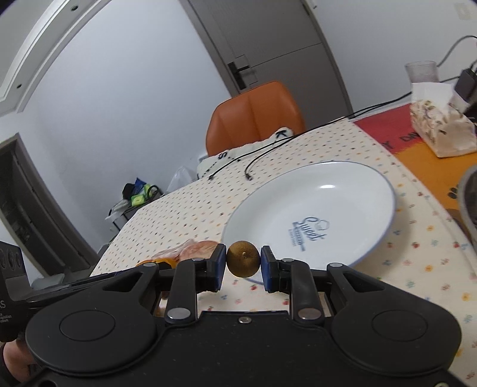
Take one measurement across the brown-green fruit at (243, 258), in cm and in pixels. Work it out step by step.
Actual size ~ 2.2 cm
Edges: (243, 240), (243, 278)
Size in the image = 278 - 240 = 38 px
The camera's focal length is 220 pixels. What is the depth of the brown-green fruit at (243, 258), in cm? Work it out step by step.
Distance = focal length * actual size / size in the image = 220 * 2.2 / 38 = 12.7 cm
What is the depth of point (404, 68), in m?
0.67
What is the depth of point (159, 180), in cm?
200.2
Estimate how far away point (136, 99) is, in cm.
163.1
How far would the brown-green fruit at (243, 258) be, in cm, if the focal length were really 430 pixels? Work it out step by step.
Distance = focal length * actual size / size in the image = 430 * 2.2 / 38 = 24.9 cm
